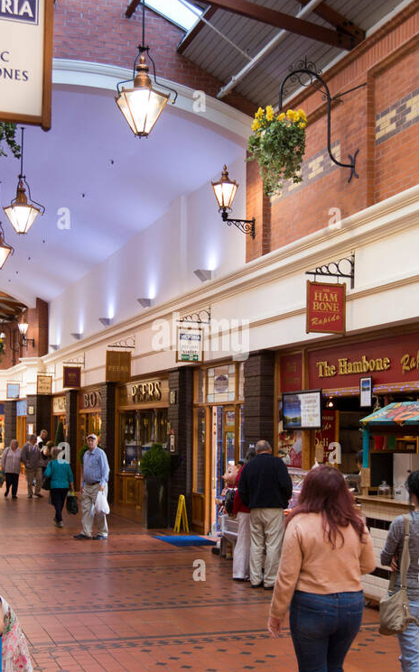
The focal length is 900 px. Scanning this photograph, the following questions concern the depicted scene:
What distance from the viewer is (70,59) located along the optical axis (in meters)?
12.8

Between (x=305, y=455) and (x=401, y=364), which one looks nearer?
(x=401, y=364)

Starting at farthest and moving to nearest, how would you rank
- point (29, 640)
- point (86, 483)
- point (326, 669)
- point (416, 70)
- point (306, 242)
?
point (86, 483) > point (306, 242) > point (416, 70) > point (29, 640) > point (326, 669)

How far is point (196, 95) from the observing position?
13.0 m

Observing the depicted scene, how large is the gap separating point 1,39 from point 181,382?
11395 mm

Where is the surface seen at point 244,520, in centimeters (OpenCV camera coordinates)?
(40, 213, 1030)

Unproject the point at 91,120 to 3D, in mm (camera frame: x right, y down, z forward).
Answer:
(-1904, -3476, 14696)

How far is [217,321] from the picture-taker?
46.3 feet

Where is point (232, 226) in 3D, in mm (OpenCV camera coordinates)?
(350, -1661, 13834)

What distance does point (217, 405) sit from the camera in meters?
14.4

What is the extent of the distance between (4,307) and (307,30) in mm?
25857

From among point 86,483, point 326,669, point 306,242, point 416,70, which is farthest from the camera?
point 86,483

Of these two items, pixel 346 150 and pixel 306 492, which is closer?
pixel 306 492

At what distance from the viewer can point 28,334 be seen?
31.1 metres

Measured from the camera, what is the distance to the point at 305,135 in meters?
10.9

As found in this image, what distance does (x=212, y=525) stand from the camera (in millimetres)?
14596

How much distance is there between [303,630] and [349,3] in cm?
773

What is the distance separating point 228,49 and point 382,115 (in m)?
3.53

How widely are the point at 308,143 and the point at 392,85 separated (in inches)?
79.1

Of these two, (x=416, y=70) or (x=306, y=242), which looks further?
(x=306, y=242)

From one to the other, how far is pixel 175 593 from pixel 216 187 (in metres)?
5.45

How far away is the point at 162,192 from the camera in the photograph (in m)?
16.7

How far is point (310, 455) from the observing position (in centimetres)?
1125
